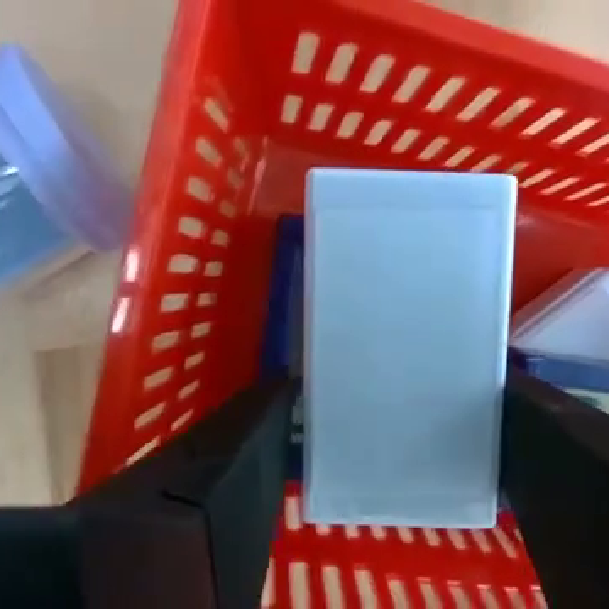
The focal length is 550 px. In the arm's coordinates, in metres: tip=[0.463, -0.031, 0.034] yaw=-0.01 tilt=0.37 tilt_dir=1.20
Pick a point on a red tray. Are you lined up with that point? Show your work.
Red tray: at (604, 153)
Going straight down, the gripper lands at: (400, 393)
Offset right in the image ≈ 0.046 m
Offset up in the image ≈ 0.050 m
Image right, in the arm's axes = (cos(yaw), sin(yaw)) = (cos(-0.01), sin(-0.01)) = (1.000, -0.010)
Image up, in the arm's axes = (-sin(yaw), cos(yaw)) = (0.010, 1.000)
Move = offset right * image right + offset up * image up = 0.046 * (1.000, -0.010) + 0.050 * (0.010, 1.000) = (0.046, 0.050) m
New position = tip + move = (0.463, -0.031) + (0.046, 0.050) = (0.509, 0.019) m
Length of the move = sqrt(0.046^2 + 0.050^2) = 0.068 m
Lined up (within 0.02 m)? 0.068 >= 0.02, so no
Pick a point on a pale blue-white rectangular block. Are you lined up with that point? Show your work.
Pale blue-white rectangular block: at (408, 339)
Going straight down, the gripper lands at: (400, 393)
Offset right in the image ≈ -0.001 m
Offset up in the image ≈ 0.012 m
Image right, in the arm's axes = (cos(yaw), sin(yaw)) = (cos(-0.01), sin(-0.01)) = (1.000, -0.010)
Image up, in the arm's axes = (-sin(yaw), cos(yaw)) = (0.010, 1.000)
Move = offset right * image right + offset up * image up = -0.001 * (1.000, -0.010) + 0.012 * (0.010, 1.000) = (-0.001, 0.012) m
New position = tip + move = (0.463, -0.031) + (-0.001, 0.012) = (0.462, -0.019) m
Length of the move = sqrt((-0.001)^2 + 0.012^2) = 0.012 m
Lined up (within 0.02 m)? 0.012 < 0.02, so yes
